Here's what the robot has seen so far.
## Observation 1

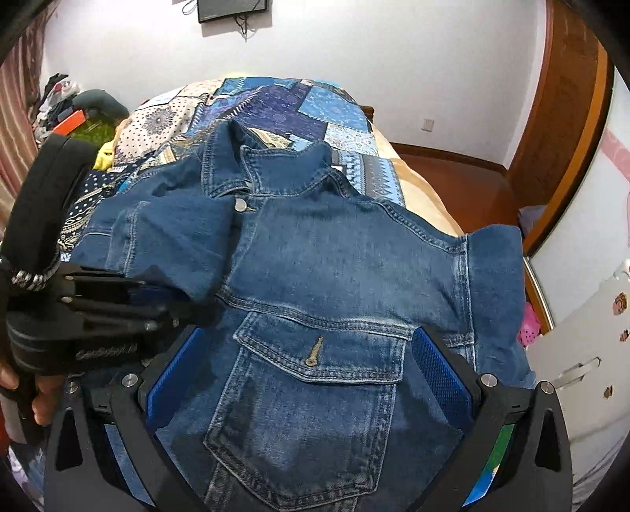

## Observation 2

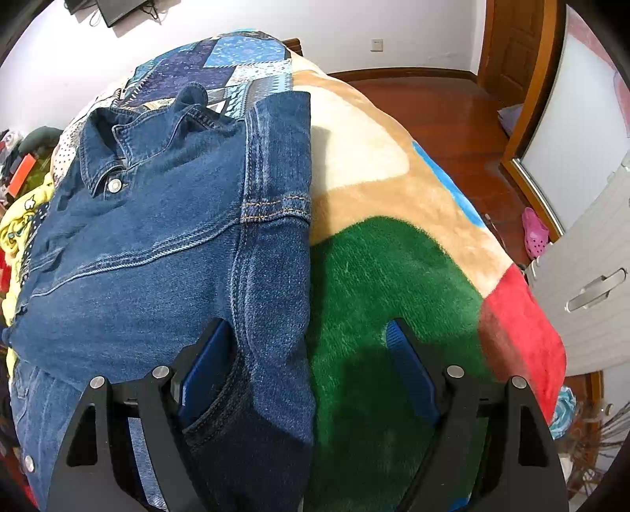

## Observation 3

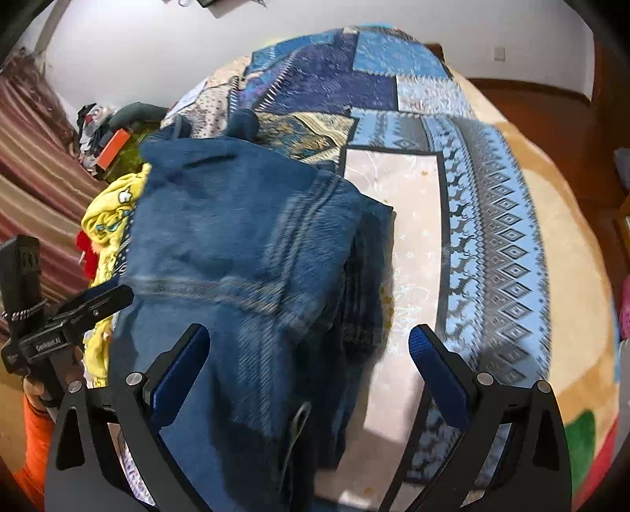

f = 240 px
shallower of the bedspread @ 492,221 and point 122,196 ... the bedspread @ 492,221
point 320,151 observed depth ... 23 cm
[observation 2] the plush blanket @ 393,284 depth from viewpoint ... 11 cm
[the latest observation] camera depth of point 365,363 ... 15 cm
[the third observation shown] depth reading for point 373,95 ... 31 cm
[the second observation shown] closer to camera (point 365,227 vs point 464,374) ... point 464,374
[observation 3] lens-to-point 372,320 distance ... 15 cm
